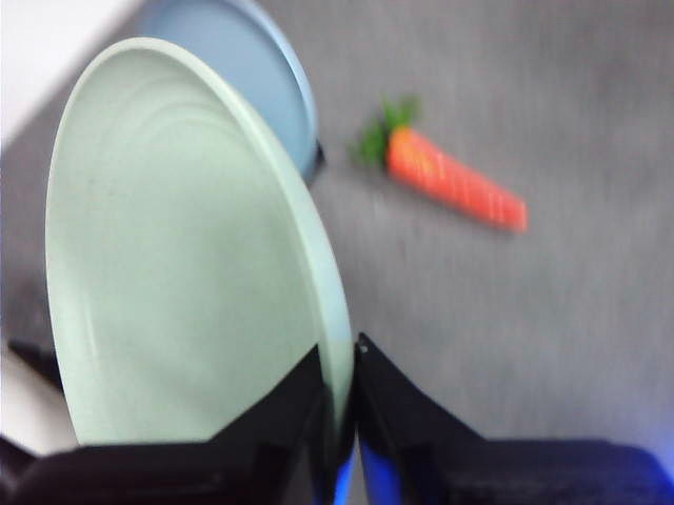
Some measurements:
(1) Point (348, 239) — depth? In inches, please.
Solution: 18
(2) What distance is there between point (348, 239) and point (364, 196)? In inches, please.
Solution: 2
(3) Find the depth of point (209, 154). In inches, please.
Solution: 7
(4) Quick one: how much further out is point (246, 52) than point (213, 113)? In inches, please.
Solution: 10
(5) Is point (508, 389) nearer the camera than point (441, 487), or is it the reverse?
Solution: point (441, 487)
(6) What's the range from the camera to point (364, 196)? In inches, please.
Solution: 19
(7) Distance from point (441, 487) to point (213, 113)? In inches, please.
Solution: 5
